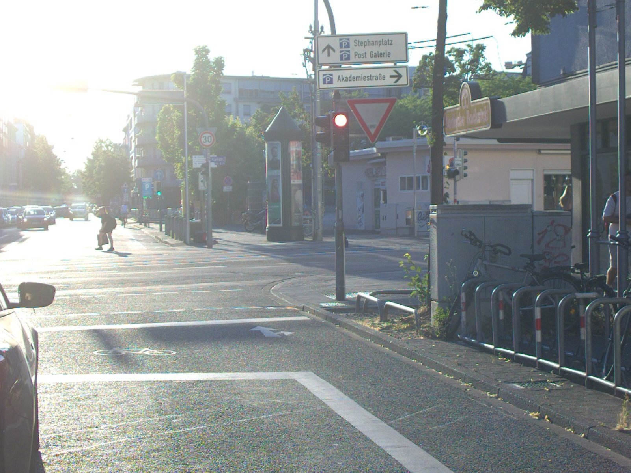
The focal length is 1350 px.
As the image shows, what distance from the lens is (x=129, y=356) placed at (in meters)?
14.1

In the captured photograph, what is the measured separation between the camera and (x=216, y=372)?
12885 mm

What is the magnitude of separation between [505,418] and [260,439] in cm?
213

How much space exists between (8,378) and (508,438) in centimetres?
498

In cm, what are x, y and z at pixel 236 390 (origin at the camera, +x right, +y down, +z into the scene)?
(-68, 132, 1168)

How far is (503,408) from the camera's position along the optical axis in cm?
1058

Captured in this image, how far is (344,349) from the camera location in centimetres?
1505

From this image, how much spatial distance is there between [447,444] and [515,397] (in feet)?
6.95

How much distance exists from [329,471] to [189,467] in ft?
2.79

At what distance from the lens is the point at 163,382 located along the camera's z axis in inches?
477

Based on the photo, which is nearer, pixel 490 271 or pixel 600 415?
pixel 600 415

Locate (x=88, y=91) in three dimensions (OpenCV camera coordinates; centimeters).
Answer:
(-801, -508, 4750)

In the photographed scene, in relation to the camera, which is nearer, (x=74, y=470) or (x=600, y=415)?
(x=74, y=470)

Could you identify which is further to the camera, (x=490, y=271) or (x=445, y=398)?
(x=490, y=271)

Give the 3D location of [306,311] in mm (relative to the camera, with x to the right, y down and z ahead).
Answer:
(-139, 1141, 20701)

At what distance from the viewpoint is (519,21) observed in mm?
18175

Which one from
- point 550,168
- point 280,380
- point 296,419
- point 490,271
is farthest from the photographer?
point 550,168

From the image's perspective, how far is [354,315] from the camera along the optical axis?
63.5 ft

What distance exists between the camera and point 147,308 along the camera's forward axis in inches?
818

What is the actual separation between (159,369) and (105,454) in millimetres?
4690

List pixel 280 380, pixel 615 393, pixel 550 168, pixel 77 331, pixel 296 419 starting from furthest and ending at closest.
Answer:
1. pixel 550 168
2. pixel 77 331
3. pixel 280 380
4. pixel 615 393
5. pixel 296 419

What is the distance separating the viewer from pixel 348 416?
33.8 feet

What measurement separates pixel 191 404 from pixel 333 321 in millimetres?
8056
